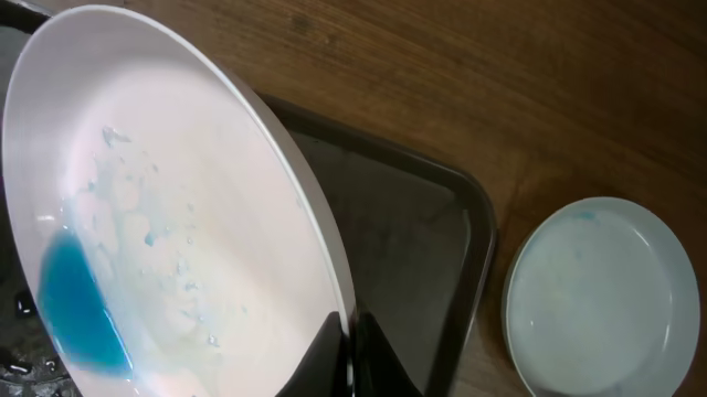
To pick up the blue pool, how wide is it across?

2.6 centimetres

Please estimate the real-world length of the blue pool, taking its longest visible dimension.

5.9 centimetres

